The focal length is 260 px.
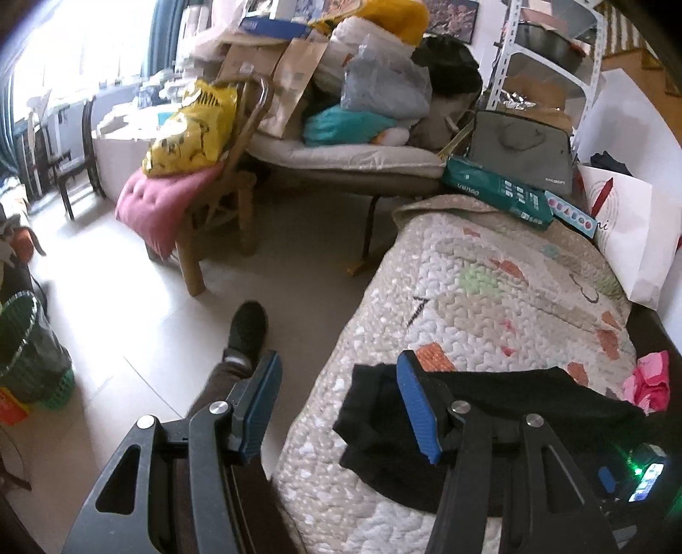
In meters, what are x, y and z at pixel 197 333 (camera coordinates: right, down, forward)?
(-0.391, 0.128, 0.640)

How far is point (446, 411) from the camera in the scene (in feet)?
0.239

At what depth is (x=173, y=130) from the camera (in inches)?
20.53

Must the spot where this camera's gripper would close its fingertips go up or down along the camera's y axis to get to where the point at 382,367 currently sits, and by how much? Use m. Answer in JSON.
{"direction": "down", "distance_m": 0.047}

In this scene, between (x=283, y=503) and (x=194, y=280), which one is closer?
(x=283, y=503)

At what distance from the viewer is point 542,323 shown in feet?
1.199

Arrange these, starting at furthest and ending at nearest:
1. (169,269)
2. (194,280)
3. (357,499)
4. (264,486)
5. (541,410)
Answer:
(169,269) → (194,280) → (541,410) → (264,486) → (357,499)

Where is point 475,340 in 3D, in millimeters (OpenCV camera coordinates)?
(183, 71, 315)

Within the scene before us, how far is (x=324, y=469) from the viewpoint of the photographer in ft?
0.692

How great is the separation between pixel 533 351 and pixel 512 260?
23.3 cm

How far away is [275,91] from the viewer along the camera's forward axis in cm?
59.1

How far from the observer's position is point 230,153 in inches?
23.86

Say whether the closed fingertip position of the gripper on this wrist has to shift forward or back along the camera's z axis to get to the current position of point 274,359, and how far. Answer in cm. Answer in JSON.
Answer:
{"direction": "back", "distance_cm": 2.2}

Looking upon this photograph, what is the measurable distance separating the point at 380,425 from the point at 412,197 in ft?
1.838

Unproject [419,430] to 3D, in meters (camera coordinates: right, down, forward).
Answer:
(0.027, 0.049, 0.077)

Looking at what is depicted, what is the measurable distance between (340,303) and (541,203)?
66.3 cm

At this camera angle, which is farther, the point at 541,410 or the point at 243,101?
the point at 243,101

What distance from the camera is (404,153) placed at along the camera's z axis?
560 mm

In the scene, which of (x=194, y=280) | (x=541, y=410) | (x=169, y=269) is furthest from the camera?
(x=169, y=269)

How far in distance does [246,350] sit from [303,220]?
2.338 ft

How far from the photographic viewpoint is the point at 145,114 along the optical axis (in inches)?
26.63

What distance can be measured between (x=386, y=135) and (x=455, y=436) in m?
0.744

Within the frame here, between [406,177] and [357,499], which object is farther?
[406,177]

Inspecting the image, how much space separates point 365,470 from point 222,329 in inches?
23.18

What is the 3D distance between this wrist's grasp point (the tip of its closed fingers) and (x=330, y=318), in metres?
0.602

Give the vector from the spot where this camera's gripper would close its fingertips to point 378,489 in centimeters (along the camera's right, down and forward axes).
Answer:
(3.5, 14.4, 4.9)

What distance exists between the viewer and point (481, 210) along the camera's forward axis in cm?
57.7
